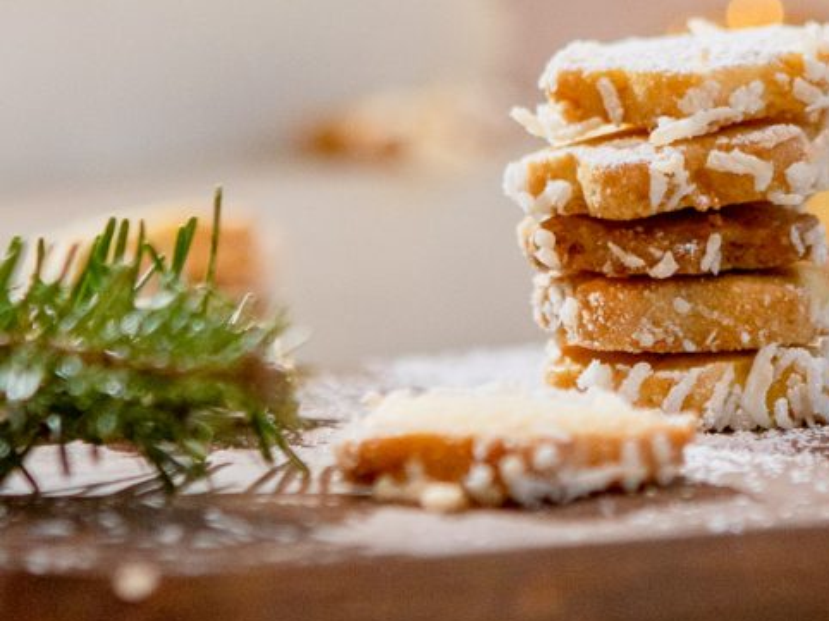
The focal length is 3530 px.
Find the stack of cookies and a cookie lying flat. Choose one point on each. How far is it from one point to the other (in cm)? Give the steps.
Stack of cookies: pixel (697, 224), depth ≈ 49.7 cm
Cookie lying flat: pixel (740, 384), depth ≈ 50.0 cm
Difference across the image ≈ 2.4 cm
Depth difference = 50.0 − 49.7 = 0.3 cm
Straight-line distance = √(difference across the image² + depth difference²) = √(2.4² + 0.3²) = 2.4 cm
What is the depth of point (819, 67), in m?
0.50
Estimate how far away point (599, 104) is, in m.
0.50
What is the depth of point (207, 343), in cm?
45.7
